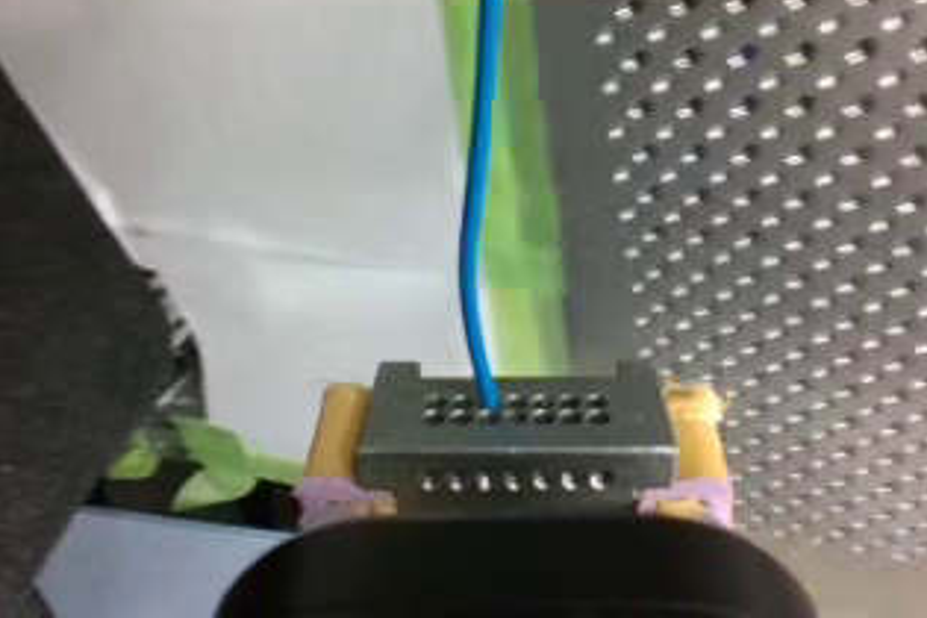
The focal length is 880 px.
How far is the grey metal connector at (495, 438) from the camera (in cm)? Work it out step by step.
True span ≈ 4.1 cm
Endpoints: (360, 438), (672, 438)
Span in pixels = 672 - 360 = 312 px
Depth = focal length * true span / span in pixels = 880 * 4.1 / 312 = 11.6 cm
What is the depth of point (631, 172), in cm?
36.9
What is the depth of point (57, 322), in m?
0.559
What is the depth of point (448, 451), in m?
0.113
